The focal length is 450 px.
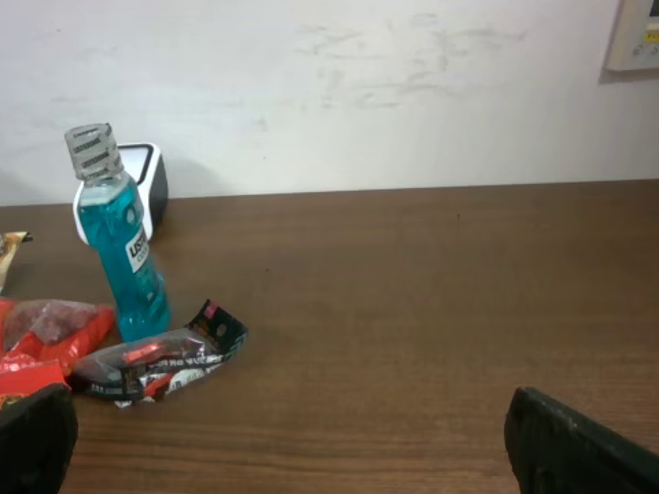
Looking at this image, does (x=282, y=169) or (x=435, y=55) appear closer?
(x=435, y=55)

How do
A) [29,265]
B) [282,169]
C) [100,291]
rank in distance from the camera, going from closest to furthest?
1. [100,291]
2. [29,265]
3. [282,169]

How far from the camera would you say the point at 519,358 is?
1.118ft

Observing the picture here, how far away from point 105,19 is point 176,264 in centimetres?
31.5

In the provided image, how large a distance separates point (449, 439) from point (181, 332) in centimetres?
20.1

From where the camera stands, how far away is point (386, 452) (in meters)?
0.274

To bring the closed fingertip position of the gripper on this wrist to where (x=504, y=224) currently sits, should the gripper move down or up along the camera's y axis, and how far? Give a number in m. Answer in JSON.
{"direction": "up", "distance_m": 0.060}

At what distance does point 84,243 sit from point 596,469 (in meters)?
0.565

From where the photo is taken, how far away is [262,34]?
20.68 inches

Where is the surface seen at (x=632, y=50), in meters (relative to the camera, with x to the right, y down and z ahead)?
(0.337, -0.221, 0.527)

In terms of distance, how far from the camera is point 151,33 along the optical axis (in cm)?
52.1

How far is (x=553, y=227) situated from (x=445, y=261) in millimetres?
146

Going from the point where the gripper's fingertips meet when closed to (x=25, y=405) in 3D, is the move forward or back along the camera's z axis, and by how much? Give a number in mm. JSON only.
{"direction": "back", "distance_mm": 20}

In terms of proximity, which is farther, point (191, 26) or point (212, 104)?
point (212, 104)

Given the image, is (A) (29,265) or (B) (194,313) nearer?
(B) (194,313)

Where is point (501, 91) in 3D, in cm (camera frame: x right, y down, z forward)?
(20.9, -19.1, 56.3)

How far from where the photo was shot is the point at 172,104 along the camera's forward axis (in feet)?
1.853

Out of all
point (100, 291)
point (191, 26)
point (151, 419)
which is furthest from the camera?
point (191, 26)

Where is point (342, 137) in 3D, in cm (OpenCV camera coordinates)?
(1.6, -14.4, 59.1)

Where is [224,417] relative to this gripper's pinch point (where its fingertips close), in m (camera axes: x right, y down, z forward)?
(-0.062, 0.081, 0.202)

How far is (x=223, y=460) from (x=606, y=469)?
24.6 centimetres

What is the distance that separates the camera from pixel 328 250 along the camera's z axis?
48.5cm

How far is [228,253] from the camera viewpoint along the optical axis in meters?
0.489

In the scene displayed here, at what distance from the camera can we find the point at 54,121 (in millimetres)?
573

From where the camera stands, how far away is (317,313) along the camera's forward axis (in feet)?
1.287

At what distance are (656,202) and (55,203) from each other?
80.3cm

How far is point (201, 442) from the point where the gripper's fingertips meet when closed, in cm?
21.9
